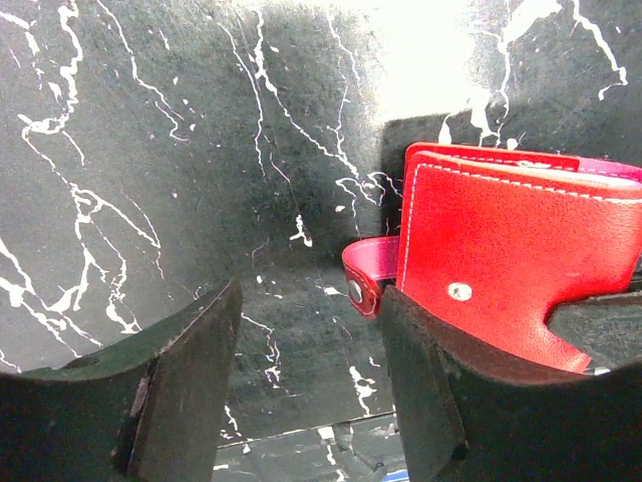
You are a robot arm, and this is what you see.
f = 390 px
Q1. Pick the nearer of the spot at (140, 239) and the spot at (123, 354).
1. the spot at (123, 354) 2. the spot at (140, 239)
A1. 1.

Q2. What's the range from the camera to the spot at (438, 421)?
1. 32 cm 2. 4 cm 3. 8 cm 4. 16 cm
A2. 3.

Q3. Determine whether the spot at (548, 15) is positioned at a distance of less than 26 cm from the camera.
1. No 2. Yes
A3. 2.

Q4. Tell me the distance from the camera to the spot at (320, 135).
1. 8 cm 2. 15 cm 3. 4 cm
A4. 2.

Q5. I'd like the distance from the camera to the spot at (577, 31).
1. 13 cm 2. 9 cm
A5. 1.

Q6. How far is the spot at (240, 254) from where the picture was taken?
1. 50 cm 2. 29 cm 3. 84 cm 4. 17 cm
A6. 4.

